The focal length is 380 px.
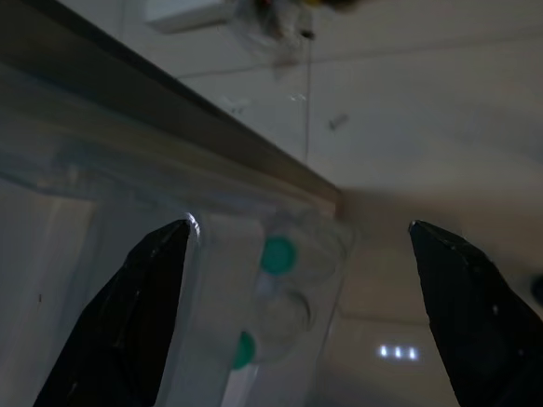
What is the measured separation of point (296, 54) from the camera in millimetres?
885

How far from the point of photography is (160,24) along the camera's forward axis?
3.139 feet

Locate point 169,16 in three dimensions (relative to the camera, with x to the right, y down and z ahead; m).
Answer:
(-0.253, -0.462, 0.922)

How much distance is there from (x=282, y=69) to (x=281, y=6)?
144mm

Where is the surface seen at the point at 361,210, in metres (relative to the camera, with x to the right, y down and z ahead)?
(0.194, 0.016, 0.809)

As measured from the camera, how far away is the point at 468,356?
0.264 ft

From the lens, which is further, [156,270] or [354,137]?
[354,137]

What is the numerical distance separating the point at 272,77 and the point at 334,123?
0.637 ft

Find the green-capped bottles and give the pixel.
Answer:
(278, 256)

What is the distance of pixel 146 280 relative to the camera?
0.08 meters

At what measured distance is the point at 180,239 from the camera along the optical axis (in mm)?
105

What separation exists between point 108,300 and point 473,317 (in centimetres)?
7.6

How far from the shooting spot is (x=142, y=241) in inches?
3.84

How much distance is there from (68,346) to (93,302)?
1.1 centimetres

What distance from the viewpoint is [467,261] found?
84 mm

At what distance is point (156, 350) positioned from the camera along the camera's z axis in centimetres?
8.3

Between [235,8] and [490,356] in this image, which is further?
[235,8]
